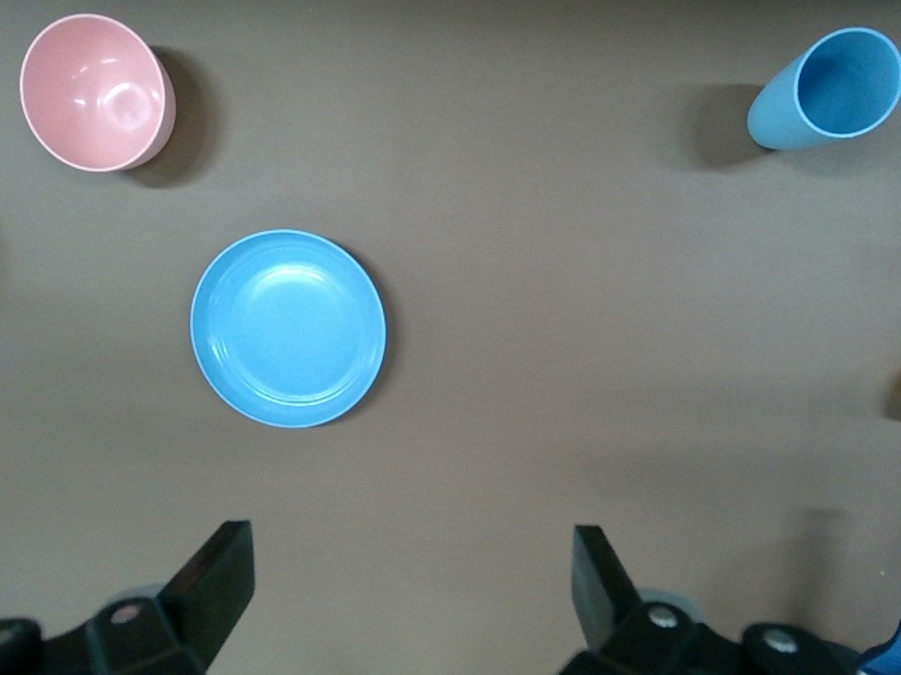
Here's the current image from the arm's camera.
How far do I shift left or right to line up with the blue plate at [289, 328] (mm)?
left: 155

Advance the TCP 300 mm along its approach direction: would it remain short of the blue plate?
yes

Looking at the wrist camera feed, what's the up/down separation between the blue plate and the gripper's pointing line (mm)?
up: 25

